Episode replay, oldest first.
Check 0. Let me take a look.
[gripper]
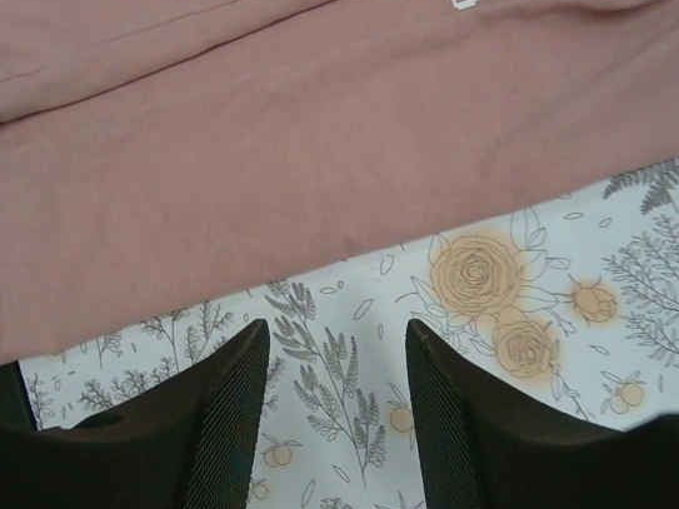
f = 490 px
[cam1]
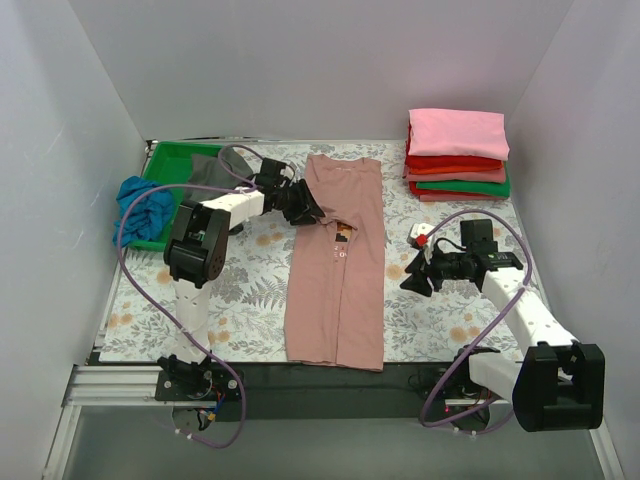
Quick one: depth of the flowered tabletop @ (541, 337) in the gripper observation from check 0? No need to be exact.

23 cm

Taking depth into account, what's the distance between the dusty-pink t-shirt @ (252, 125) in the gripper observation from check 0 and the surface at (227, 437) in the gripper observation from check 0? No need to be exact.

19 cm

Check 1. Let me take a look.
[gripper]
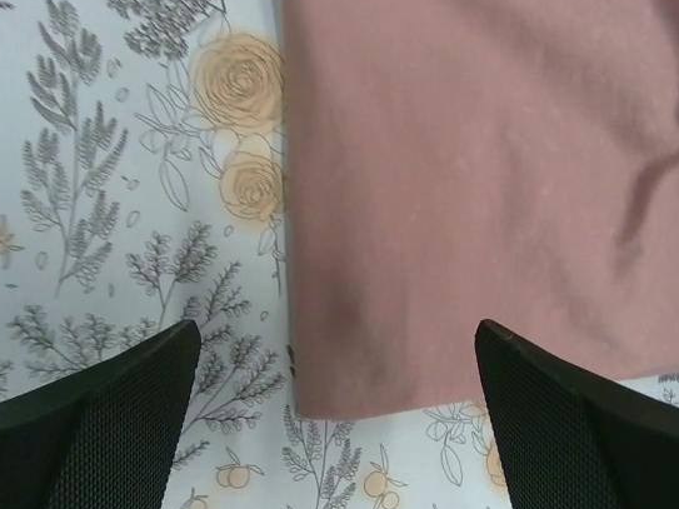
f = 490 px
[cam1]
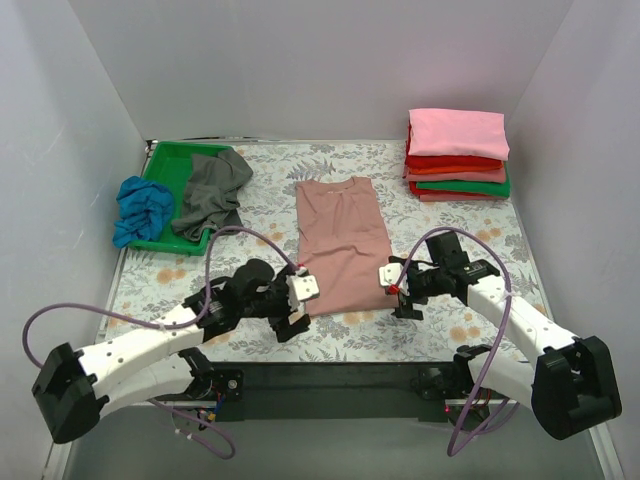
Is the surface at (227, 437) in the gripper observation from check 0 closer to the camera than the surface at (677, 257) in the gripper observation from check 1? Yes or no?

Yes

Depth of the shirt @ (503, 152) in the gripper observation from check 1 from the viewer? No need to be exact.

21 cm

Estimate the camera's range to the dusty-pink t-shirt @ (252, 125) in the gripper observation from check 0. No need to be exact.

25 cm

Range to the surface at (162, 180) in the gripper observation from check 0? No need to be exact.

26 cm

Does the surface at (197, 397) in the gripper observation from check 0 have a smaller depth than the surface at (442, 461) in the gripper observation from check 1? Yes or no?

Yes

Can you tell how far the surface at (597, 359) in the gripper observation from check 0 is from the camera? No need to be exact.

23 cm

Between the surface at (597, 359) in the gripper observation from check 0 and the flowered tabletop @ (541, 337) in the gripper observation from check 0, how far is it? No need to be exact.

3 cm

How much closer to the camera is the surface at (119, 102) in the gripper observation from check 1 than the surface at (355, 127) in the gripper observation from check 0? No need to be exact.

6 cm

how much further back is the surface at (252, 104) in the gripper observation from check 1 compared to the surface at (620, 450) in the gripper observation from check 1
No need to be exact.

13 cm

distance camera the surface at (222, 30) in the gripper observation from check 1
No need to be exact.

20 cm

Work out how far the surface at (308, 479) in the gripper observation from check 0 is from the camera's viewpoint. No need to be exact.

23 cm

